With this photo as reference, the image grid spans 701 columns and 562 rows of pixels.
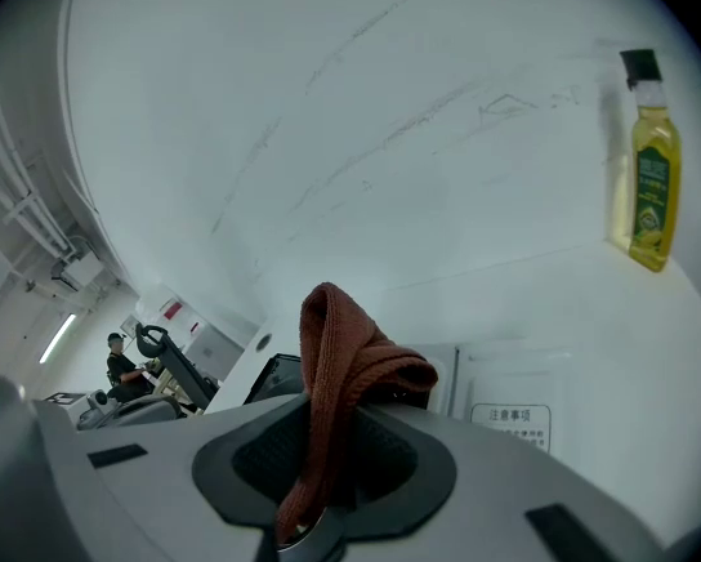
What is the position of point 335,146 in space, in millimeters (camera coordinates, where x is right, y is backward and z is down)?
(-15, -218, -167)

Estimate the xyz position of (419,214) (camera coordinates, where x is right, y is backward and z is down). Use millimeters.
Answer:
(89, -243, -86)

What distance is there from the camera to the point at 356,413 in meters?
0.08

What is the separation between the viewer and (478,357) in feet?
0.33

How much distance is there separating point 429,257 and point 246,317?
0.76 m

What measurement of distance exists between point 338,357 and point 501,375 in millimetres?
90

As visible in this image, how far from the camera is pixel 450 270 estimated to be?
279 mm

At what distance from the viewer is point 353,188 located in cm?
25.0

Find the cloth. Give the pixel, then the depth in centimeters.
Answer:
[333,358], 9.1 centimeters

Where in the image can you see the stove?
(519, 414)

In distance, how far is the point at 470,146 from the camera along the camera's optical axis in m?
0.17

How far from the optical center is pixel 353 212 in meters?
0.27

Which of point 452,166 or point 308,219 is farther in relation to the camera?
point 308,219

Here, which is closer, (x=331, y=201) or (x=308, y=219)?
(x=331, y=201)

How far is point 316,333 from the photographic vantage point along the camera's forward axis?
0.347ft

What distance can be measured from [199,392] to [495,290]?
3.620ft

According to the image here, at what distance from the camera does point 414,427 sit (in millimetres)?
62

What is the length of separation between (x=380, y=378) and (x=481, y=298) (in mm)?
206

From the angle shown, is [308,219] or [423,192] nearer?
[423,192]
